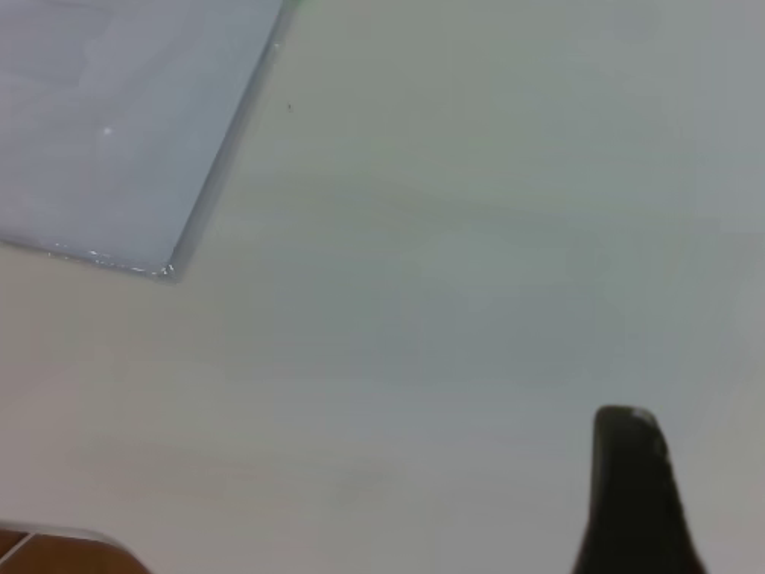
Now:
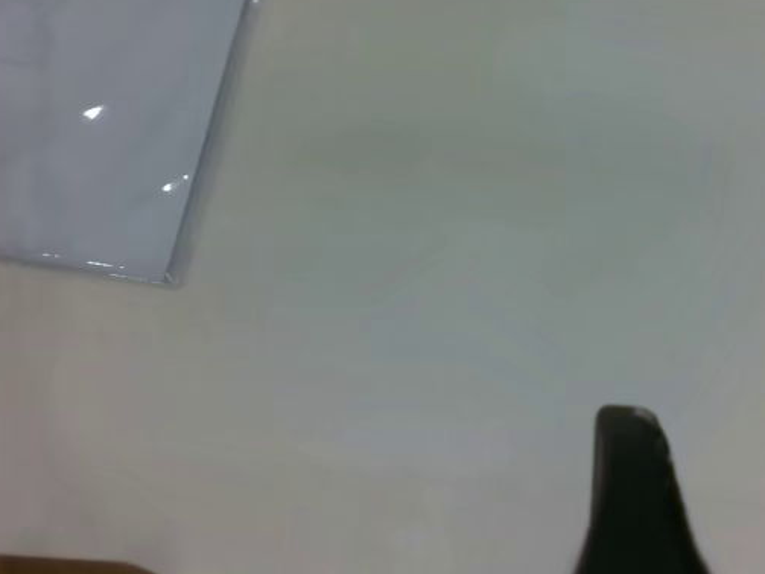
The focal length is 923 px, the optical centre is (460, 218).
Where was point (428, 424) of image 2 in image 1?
[405, 420]
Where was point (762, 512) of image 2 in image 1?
[724, 524]
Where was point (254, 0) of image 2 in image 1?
[275, 45]
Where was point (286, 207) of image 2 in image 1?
[285, 218]
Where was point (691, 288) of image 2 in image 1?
[660, 316]
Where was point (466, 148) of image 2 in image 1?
[457, 181]
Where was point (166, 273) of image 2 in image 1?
[168, 264]
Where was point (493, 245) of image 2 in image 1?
[477, 266]
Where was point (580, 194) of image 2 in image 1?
[560, 227]
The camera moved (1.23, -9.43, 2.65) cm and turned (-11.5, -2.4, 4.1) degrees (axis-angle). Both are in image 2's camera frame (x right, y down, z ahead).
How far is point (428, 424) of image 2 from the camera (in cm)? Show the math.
Same point in image 1: (405, 420)
Lens distortion: small
Without the rotation = (405, 420) rotated by (11.5, 2.4, -4.1) degrees = (452, 234)
Parallax in y = 234 − 424 = -190 px
Pixels from centre = 234 − 218 = 16 px
Depth = (focal length × move down − pixels from centre × move ahead) ÷ parallax = (923 × (-9.43) − 16 × 2.65) ÷ (-190) = (-8703.89 − 42.4) ÷ (-190) = -8746.29 ÷ (-190) = 46.0 cm
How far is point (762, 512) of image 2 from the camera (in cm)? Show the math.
Same point in image 1: (724, 524)
Lens distortion: small
Without the rotation = (724, 524) rotated by (11.5, 2.4, -4.1) degrees = (768, 311)
Parallax in y = 311 − 512 = -201 px
Pixels from centre = 311 − 218 = 93 px
Depth = (focal length × move down − pixels from centre × move ahead) ÷ parallax = (923 × (-9.43) − 93 × 2.65) ÷ (-201) = (-8703.89 − 246.45) ÷ (-201) = -8950.34 ÷ (-201) = 44.5 cm
